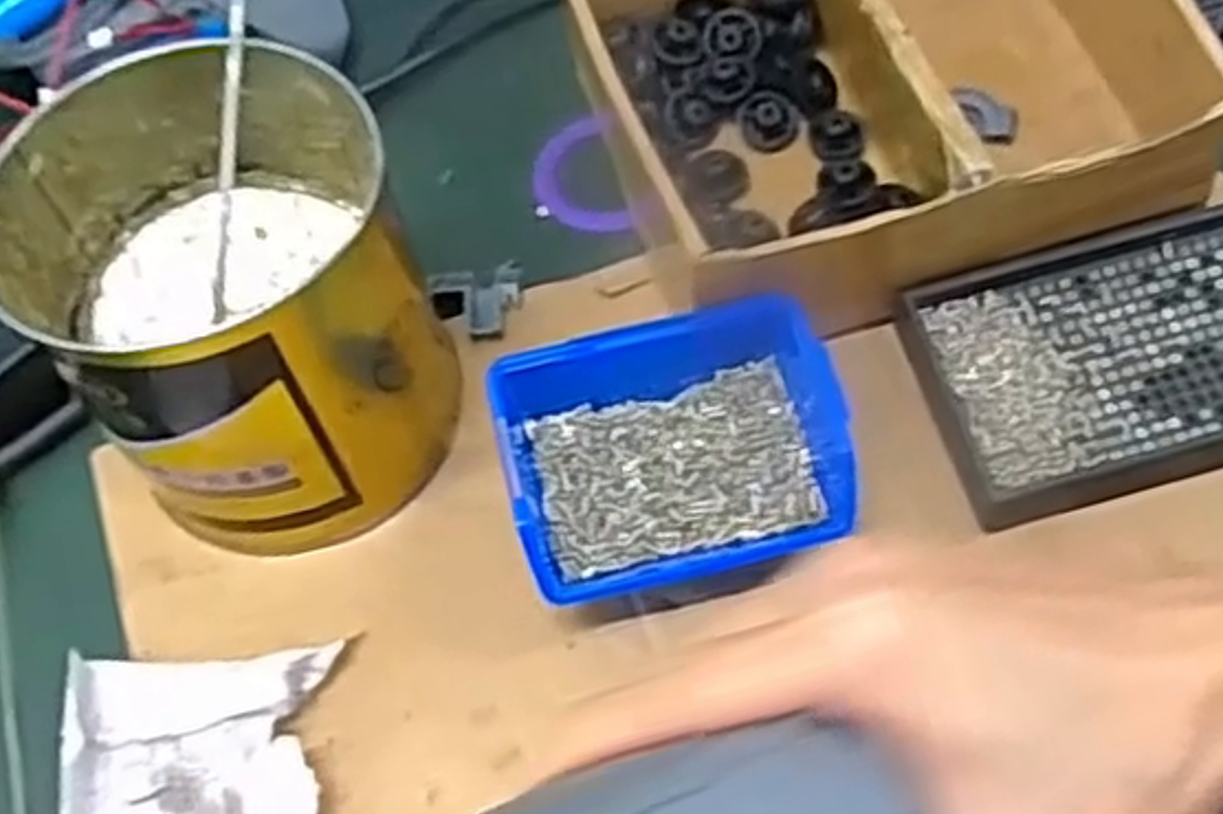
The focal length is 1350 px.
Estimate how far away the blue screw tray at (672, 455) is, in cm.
45.5
